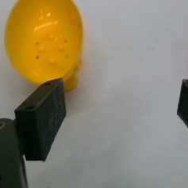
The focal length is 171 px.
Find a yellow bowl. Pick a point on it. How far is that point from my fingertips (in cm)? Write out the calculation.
Where the fingertips would meet: at (118, 86), depth ≈ 10.8 cm
Yellow bowl: at (45, 41), depth ≈ 18.5 cm
Ahead = object depth − fingertip depth = 18.5 − 10.8 = 7.7 cm
Right of the fingertips ≈ -7.7 cm
Down from the fingertips ≈ -5.2 cm
Total distance = √(ahead² + right² + down²) = √(7.7² + (-7.7)² + (-5.2)²) = 12.1 cm
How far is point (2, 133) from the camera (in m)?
0.07
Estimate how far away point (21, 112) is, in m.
0.07
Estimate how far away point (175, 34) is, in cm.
27.4
